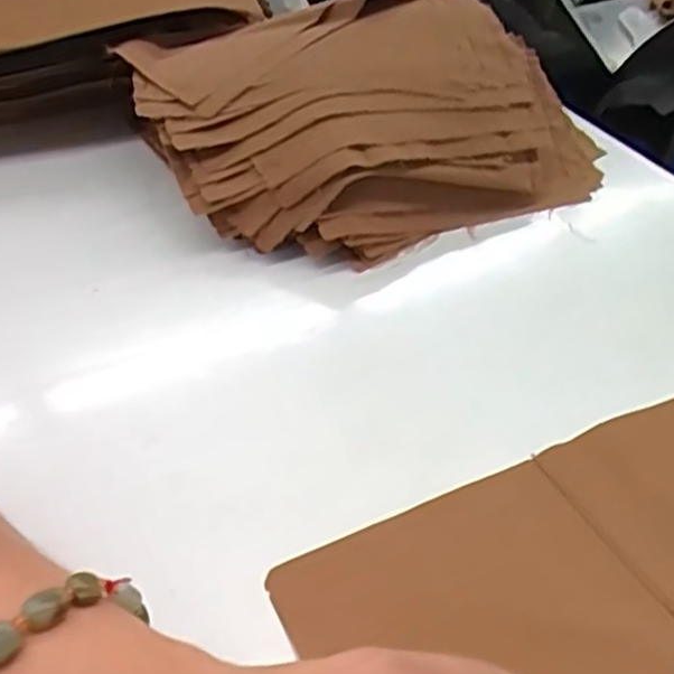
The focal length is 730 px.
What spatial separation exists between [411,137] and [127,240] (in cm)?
18.3

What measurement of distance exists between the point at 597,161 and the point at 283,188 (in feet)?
0.818

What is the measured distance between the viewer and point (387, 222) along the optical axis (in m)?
0.438

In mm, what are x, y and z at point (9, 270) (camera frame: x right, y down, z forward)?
(-195, -40, 436)

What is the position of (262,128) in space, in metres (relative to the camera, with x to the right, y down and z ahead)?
(-0.044, -0.123, 0.431)

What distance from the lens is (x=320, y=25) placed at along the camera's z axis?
18.44 inches

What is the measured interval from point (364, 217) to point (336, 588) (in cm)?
22.2

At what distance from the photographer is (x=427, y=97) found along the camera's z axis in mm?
447

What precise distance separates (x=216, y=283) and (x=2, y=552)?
0.753 ft

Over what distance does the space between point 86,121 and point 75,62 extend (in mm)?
99

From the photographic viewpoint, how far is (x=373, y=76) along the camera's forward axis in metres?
0.443

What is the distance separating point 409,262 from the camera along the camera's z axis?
441mm

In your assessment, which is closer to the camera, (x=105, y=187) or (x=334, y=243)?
(x=334, y=243)

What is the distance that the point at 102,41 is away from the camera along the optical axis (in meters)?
0.480

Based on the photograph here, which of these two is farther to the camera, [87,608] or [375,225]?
[375,225]

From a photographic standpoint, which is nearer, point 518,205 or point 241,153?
point 241,153

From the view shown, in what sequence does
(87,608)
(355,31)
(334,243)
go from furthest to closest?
(355,31) > (334,243) > (87,608)

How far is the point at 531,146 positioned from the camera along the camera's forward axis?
0.479 m

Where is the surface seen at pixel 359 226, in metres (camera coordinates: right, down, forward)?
(0.013, -0.064, 0.428)

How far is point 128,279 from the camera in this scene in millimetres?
438

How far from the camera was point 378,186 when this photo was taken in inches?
16.80

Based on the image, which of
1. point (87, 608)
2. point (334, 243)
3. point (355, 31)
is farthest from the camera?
point (355, 31)

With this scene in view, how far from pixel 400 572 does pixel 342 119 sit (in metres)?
0.258
